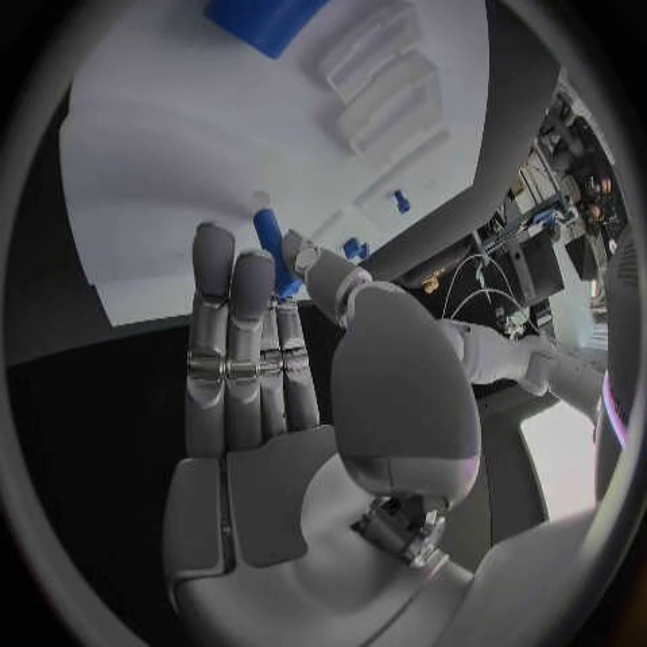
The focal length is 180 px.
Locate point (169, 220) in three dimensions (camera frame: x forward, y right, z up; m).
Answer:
(0.087, -0.098, 0.054)

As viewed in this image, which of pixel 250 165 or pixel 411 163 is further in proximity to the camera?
pixel 411 163

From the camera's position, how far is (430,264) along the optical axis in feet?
3.947

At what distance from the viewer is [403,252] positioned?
1.352ft

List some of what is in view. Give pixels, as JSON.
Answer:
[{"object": "small blue peg", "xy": [279, 258]}]

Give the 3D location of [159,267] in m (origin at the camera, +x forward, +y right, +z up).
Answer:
(0.116, -0.135, 0.037)

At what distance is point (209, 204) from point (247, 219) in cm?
3.4

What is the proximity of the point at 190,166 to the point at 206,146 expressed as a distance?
0.013 meters

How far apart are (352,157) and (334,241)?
107mm

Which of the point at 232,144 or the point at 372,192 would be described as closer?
the point at 232,144

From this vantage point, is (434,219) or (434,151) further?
(434,219)

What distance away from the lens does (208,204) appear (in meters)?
0.096

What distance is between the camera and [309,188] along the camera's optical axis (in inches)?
5.15

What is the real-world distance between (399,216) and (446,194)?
90mm

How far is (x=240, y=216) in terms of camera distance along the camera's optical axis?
12.1 cm

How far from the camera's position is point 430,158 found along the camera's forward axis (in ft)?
0.425

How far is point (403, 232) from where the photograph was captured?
301 millimetres

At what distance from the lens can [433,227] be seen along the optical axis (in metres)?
0.322
